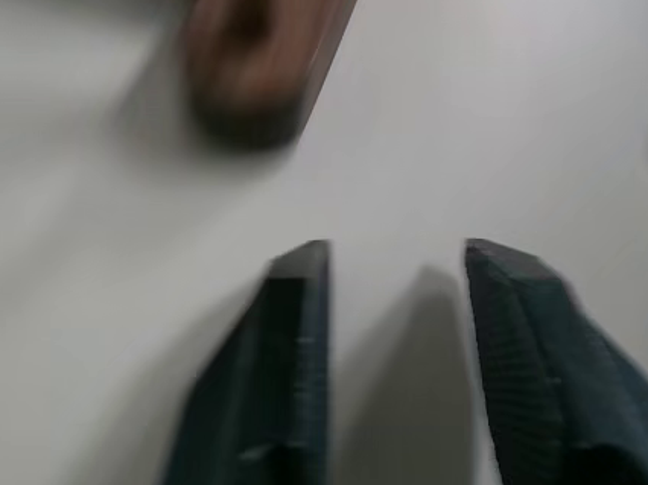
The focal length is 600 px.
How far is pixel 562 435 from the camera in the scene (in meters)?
0.060

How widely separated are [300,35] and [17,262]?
2.47 inches

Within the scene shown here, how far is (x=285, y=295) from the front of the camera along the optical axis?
7.7 cm

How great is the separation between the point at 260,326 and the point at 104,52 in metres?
0.077

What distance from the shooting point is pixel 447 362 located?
0.100 metres

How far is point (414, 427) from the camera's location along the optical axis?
9.4 centimetres

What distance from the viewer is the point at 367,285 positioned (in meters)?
0.105

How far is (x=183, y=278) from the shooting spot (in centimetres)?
10.1

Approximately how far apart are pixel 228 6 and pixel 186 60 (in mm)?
13

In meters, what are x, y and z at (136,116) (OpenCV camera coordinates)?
(-0.036, -0.024, 0.115)

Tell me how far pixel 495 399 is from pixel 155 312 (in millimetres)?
53

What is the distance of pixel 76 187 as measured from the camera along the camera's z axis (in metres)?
0.106

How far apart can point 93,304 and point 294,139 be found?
0.046 m

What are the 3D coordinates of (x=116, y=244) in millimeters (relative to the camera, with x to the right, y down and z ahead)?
(-35, 0, 103)

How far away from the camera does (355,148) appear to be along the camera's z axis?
0.117 meters

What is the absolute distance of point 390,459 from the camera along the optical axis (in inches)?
3.56

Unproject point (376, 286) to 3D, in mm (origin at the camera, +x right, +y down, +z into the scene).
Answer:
(9, 8, 105)

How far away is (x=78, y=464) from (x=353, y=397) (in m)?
0.040
